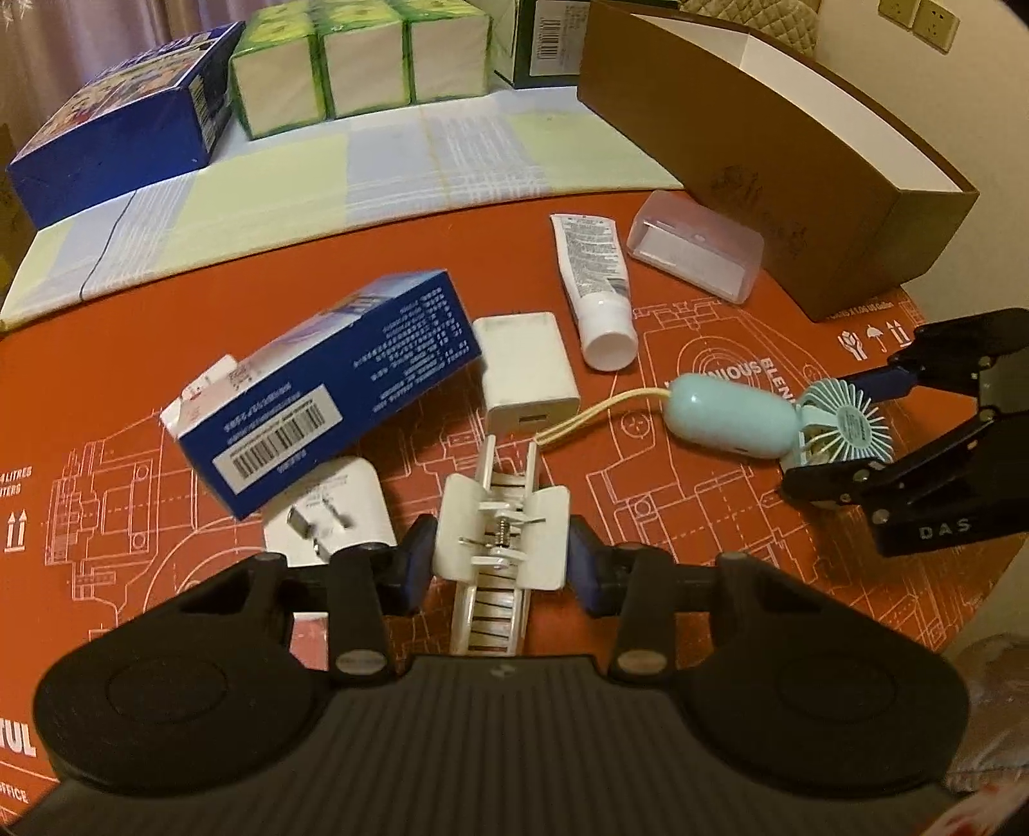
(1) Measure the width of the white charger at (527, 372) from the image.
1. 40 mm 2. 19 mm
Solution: 1
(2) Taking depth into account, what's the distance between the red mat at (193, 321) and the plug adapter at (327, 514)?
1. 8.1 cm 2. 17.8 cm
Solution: 2
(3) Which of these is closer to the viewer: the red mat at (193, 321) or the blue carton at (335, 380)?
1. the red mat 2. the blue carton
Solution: 2
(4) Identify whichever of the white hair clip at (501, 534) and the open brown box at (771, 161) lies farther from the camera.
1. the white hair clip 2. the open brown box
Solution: 2
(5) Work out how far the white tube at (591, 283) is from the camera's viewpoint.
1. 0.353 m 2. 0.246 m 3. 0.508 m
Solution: 2
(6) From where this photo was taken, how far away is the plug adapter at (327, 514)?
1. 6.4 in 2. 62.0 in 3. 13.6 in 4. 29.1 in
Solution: 1
